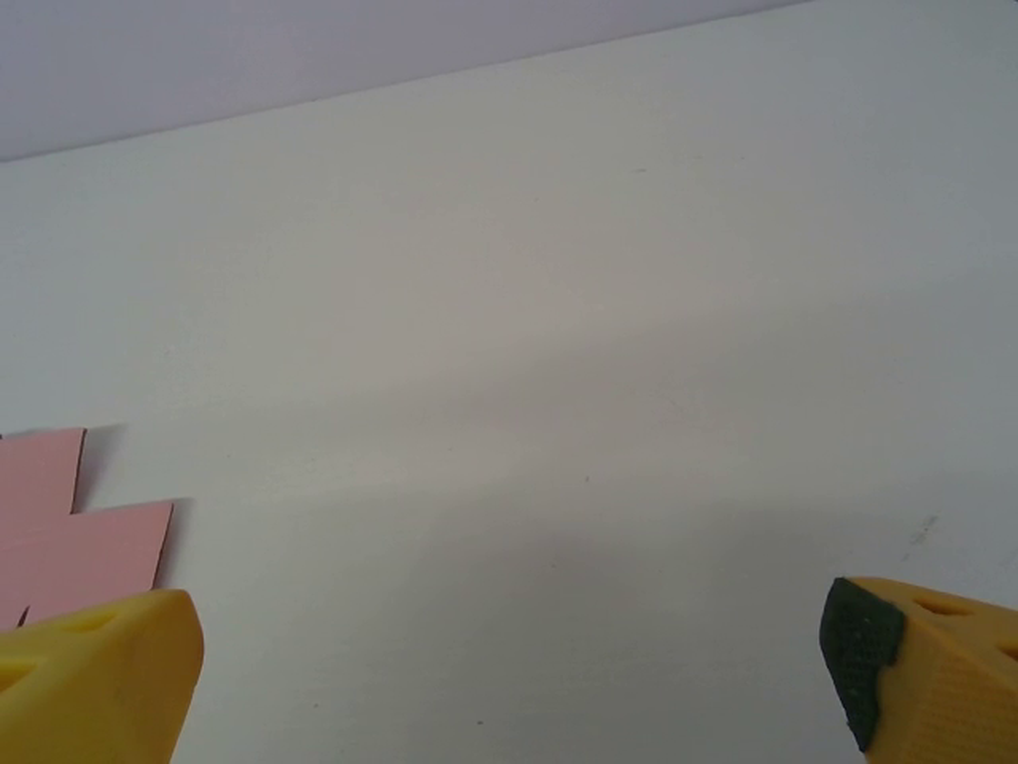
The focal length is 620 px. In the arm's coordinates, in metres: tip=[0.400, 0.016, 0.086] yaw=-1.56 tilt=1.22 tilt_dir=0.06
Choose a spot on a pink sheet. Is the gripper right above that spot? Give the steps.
Pink sheet: at (64, 526)
Going straight down, the gripper lands at: (561, 742)
Gap right in the image ≈ -0.168 m
Gap up in the image ≈ 0.071 m
Image right, in the arm's axes = (cos(yaw), sin(yaw)) = (cos(-1.56), sin(-1.56)) = (0.011, -1.000)
Image up, in the arm's axes = (-sin(yaw), cos(yaw)) = (1.000, 0.011)
Move = gap right · image right + gap up · image up = -0.168 · (0.011, -1.000) + 0.071 · (1.000, 0.011) = (0.069, 0.169) m
Target = tip + move = (0.400, 0.016) + (0.069, 0.169) = (0.469, 0.185) m
Length of the move = √(0.069² + 0.169²) = 0.183 m
Lined up (within 0.02 m)? 0.183 ≥ 0.02, so no
